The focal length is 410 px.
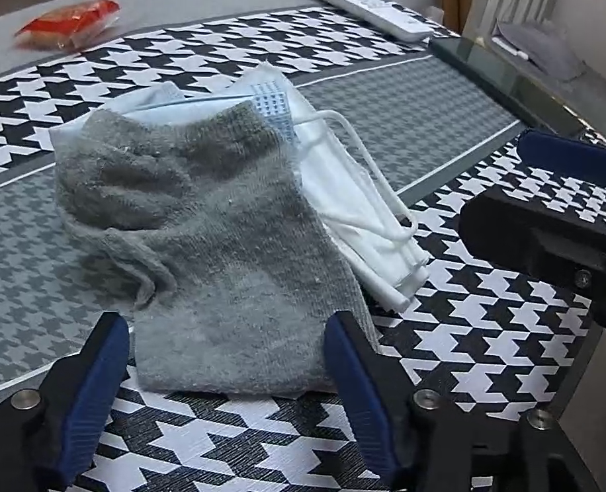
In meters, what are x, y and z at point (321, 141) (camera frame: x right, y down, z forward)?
(0.008, -0.043, 0.165)

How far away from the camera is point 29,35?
23.7 cm

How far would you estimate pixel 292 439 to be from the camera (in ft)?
0.40

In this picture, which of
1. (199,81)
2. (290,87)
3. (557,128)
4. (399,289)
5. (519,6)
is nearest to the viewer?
(399,289)

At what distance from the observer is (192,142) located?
0.12 metres

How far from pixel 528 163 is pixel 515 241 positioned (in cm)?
11.0

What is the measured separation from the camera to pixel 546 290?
18.5 cm

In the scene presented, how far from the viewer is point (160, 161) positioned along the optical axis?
11.9cm

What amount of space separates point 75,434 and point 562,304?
0.706 feet

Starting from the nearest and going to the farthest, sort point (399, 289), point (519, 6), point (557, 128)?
point (399, 289) → point (557, 128) → point (519, 6)

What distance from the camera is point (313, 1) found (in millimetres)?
384

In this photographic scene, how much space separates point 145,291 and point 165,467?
0.06 meters

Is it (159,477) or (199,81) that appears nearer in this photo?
(159,477)

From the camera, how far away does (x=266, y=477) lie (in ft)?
0.37

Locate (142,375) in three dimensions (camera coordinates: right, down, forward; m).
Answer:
(-0.050, 0.043, 0.120)

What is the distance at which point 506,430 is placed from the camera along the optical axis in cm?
7.6

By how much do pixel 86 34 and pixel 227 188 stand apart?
0.23 m

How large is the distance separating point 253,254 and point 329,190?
0.04 m

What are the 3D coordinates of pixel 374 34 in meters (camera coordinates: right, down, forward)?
(0.076, -0.198, 0.349)

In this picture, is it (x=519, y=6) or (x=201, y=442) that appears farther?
(x=519, y=6)

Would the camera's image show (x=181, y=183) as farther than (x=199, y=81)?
No

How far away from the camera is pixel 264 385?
0.12 metres
